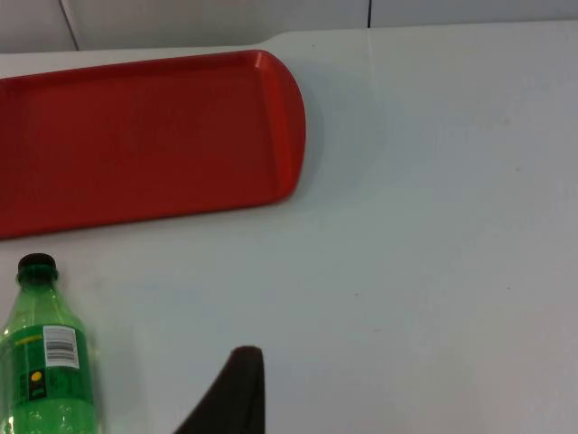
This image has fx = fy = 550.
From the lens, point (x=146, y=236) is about 0.514 metres away.
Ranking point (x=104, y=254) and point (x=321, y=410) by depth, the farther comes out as point (x=104, y=254).
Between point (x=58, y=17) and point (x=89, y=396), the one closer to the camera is point (x=89, y=396).
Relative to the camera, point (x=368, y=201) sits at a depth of 0.527 metres.
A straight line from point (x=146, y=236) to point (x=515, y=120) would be 0.400 metres long.
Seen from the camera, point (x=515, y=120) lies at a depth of 0.591 metres.
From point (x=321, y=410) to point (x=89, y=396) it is 0.161 metres.
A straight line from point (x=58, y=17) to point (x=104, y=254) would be 0.394 metres long.
